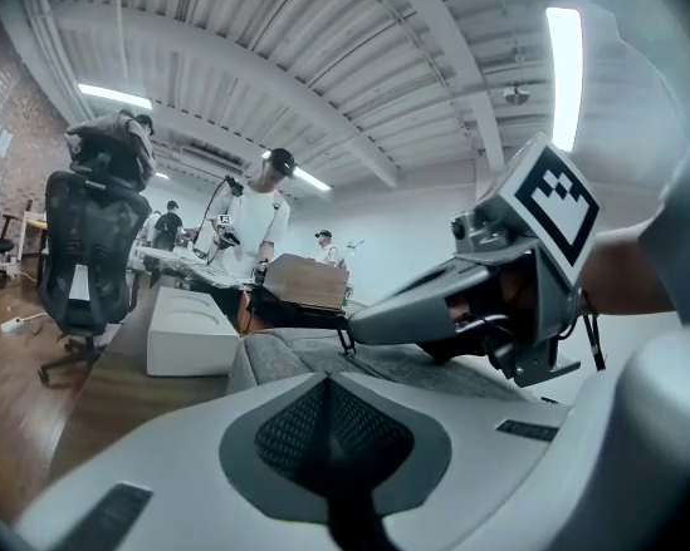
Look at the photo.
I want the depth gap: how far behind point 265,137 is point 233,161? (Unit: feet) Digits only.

2.0

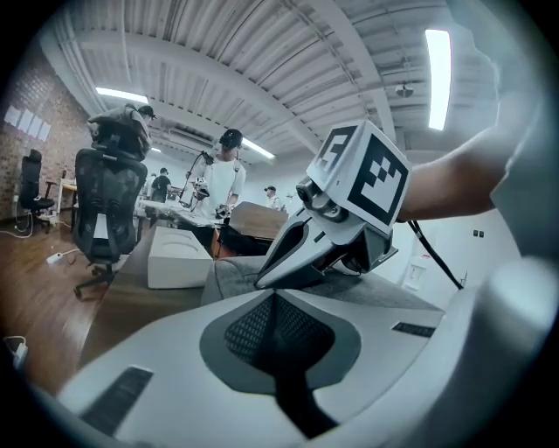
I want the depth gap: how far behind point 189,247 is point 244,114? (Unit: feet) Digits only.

6.8

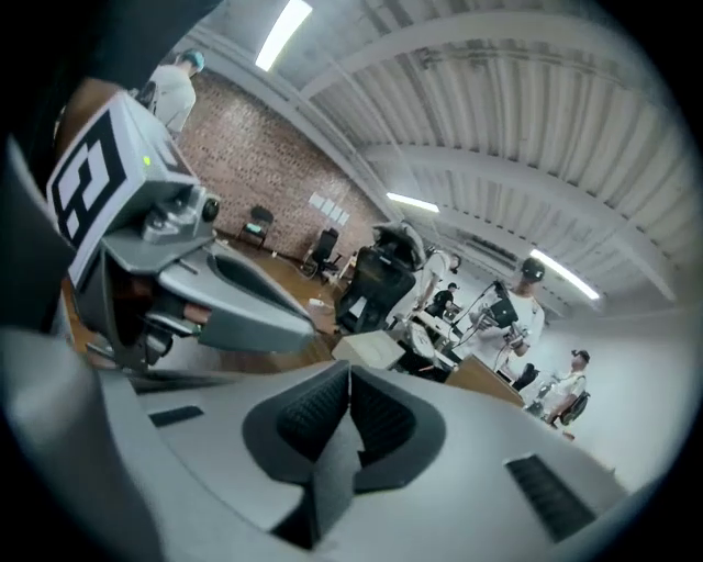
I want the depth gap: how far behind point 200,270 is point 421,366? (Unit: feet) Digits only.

1.5

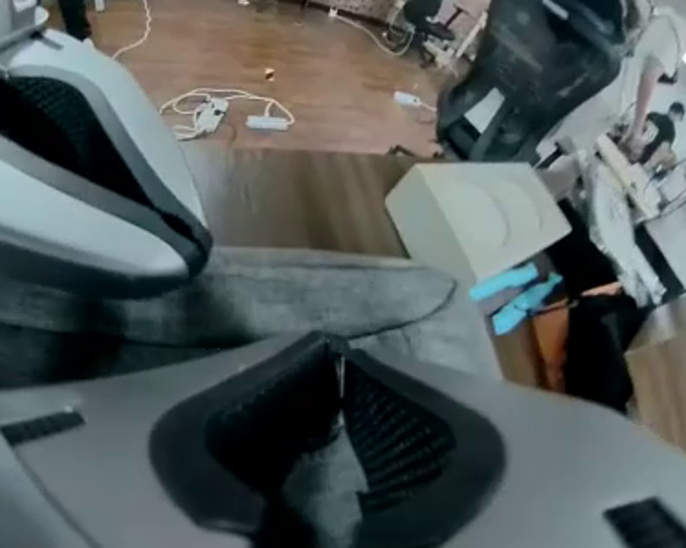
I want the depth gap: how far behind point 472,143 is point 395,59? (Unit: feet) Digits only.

3.8

